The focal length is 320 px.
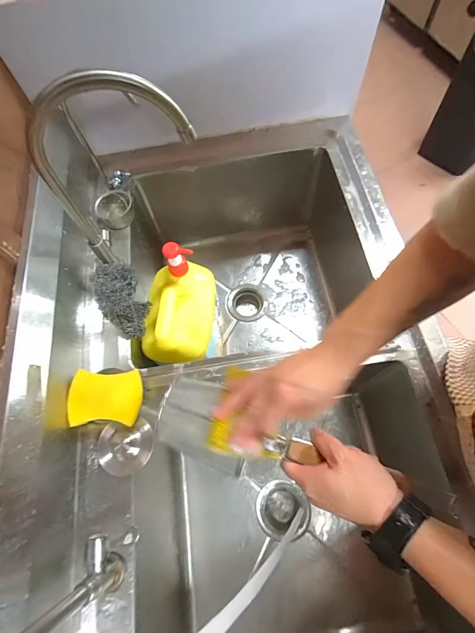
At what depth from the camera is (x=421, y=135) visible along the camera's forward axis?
5.853 feet

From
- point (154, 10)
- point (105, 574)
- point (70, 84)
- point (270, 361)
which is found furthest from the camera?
point (154, 10)

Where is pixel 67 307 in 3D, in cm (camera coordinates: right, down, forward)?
(-29.1, -1.6, 54.6)

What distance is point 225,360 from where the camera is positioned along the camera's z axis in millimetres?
534

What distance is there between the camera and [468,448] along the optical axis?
386 millimetres

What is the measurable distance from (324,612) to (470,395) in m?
0.51

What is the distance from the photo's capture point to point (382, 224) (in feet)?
2.07

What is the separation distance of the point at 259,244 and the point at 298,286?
0.570 ft

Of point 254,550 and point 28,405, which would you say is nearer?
point 28,405

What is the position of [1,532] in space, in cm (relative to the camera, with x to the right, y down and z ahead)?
(-25.9, 23.8, 35.2)

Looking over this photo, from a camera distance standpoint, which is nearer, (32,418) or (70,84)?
(70,84)

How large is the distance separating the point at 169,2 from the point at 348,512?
33.56 inches

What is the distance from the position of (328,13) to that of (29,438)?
3.026ft

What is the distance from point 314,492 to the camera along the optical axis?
0.34 meters

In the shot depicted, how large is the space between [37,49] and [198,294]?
1.760ft

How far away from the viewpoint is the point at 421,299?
0.34 m

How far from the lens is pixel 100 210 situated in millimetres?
678

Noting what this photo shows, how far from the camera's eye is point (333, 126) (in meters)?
0.73

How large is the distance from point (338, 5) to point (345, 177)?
1.062 feet

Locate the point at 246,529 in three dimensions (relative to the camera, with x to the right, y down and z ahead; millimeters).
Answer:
(19, 452, 680)

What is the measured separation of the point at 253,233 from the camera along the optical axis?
3.164 feet

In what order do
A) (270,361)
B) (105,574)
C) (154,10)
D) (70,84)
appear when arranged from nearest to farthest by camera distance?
(70,84) < (105,574) < (270,361) < (154,10)

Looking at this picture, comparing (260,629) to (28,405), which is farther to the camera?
(260,629)
